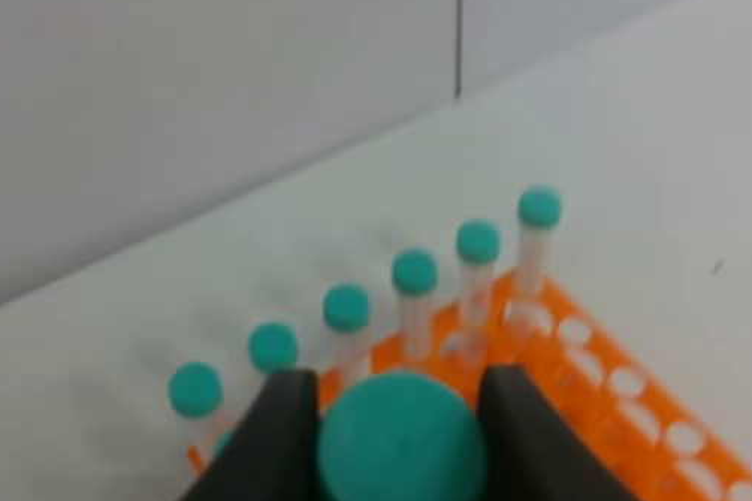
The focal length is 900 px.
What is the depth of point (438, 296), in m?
0.58
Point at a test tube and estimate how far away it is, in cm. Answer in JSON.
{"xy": [398, 464], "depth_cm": 10.6}
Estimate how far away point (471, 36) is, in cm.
68.7
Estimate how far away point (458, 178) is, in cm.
67.0
